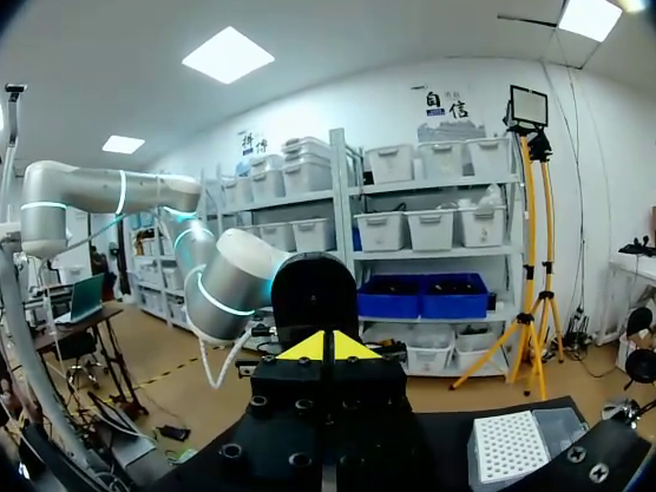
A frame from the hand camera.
Identify the one closer to the camera: point x=192, y=125 or point x=471, y=113.
Point x=471, y=113 is closer.
Tell me the distance between the camera and point x=320, y=222. (Unit: centimeters)
Around 171 centimetres.
What's the camera depth reading for point x=172, y=358 in centimeters?
It's roughly 193 centimetres from the lens.
Which is further into the scene, point x=349, y=132 or point x=480, y=243?
I think point x=349, y=132.
Please verify whether the lens is less than 90 centimetres from point x=465, y=387.
No
What's the length of the vector from point x=465, y=387 to point x=192, y=125 in centimeters?
That's roughly 401 centimetres.
Let me check the distance from point x=320, y=222 to point x=480, y=243. (Unit: centimeters)
It's about 105 centimetres.
How much is the distance from point x=172, y=358 to point x=349, y=132 in centimeters?
Best guess: 275 centimetres.
